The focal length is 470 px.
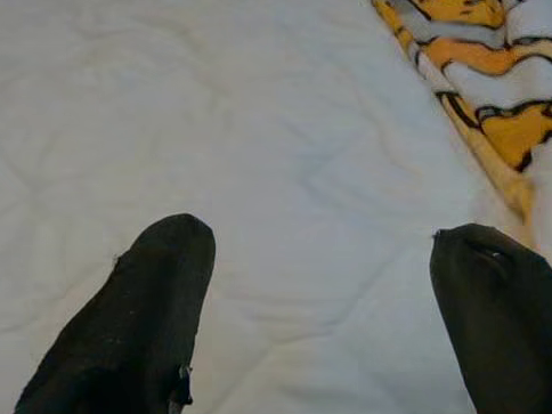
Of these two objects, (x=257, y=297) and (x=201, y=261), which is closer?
(x=201, y=261)

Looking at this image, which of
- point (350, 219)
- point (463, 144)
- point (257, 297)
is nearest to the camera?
point (257, 297)

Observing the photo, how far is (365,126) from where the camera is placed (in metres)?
0.395

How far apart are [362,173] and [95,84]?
29.5cm

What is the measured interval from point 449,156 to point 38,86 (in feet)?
1.347

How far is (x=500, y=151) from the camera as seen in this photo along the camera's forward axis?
1.109 ft

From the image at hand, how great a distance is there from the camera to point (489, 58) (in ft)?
1.376

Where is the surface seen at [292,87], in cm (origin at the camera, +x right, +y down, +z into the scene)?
(1.6, -11.3, 44.5)

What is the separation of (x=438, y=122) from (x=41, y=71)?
1.361ft

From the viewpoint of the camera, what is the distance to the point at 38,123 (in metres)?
0.437

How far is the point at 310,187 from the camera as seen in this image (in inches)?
13.71

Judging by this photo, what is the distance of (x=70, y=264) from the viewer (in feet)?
1.037

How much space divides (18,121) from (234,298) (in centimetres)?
29.7

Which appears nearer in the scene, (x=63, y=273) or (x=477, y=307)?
(x=477, y=307)

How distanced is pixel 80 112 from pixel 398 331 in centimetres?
34.9

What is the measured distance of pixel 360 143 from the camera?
0.380 m

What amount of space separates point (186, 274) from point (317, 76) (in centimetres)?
40.0

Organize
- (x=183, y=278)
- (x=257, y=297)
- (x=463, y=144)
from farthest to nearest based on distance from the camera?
1. (x=463, y=144)
2. (x=257, y=297)
3. (x=183, y=278)

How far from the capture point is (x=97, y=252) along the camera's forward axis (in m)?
0.322

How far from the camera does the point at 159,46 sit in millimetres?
529

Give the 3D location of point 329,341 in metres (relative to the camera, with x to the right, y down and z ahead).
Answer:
(0.031, 0.079, 0.272)

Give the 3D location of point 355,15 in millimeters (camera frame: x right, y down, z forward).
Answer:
(92, -221, 537)

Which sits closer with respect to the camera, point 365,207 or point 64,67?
point 365,207
